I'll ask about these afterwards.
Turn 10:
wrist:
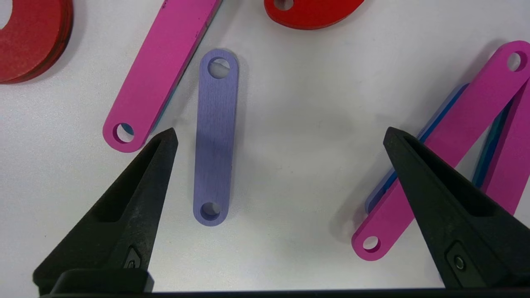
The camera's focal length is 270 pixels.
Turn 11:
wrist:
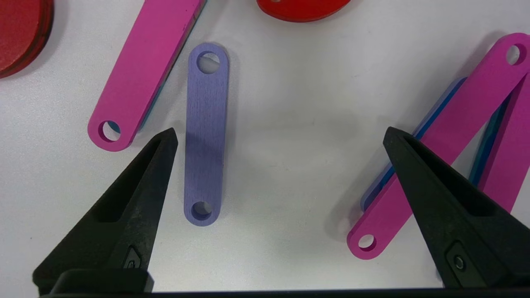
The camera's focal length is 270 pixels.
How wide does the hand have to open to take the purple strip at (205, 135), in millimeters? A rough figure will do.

19 millimeters

